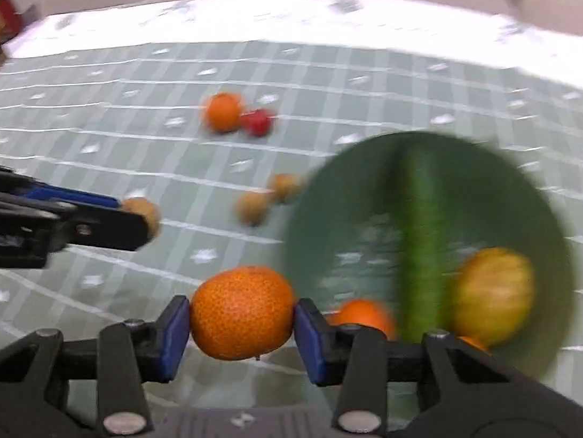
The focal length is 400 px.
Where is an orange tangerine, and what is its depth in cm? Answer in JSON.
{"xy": [243, 313], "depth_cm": 13.7}
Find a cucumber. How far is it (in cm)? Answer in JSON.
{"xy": [423, 227], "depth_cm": 24.2}
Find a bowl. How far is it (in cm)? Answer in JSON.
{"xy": [314, 221], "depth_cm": 27.3}
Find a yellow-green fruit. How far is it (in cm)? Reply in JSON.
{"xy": [493, 296], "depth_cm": 20.9}
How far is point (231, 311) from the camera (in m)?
0.137
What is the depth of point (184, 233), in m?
0.354
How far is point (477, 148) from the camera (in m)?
0.248
